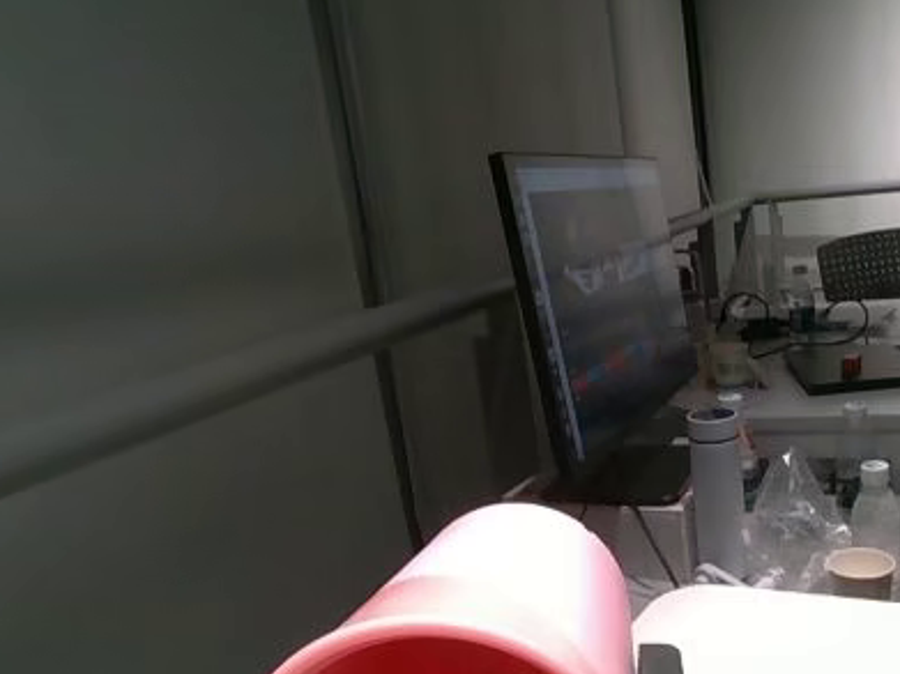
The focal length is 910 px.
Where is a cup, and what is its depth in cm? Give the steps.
Location: (859, 569)
Edge pixels: (829, 573), (891, 573)
Apparent span = 891 - 829 = 62 px
Real span ≈ 6.5 cm
Depth = focal length × real span / apparent span = 910 × 6.5 / 62 = 95.4 cm
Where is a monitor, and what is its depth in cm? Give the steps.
Location: (583, 217)
Edge pixels: (572, 157), (630, 429)
Apparent span = √((630 - 572)² + (429 - 157)²) = 278 px
Real span ≈ 35.9 cm
Depth = focal length × real span / apparent span = 910 × 35.9 / 278 = 117.5 cm
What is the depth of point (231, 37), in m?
1.095
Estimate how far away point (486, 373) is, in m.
1.310
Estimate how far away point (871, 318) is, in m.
2.289
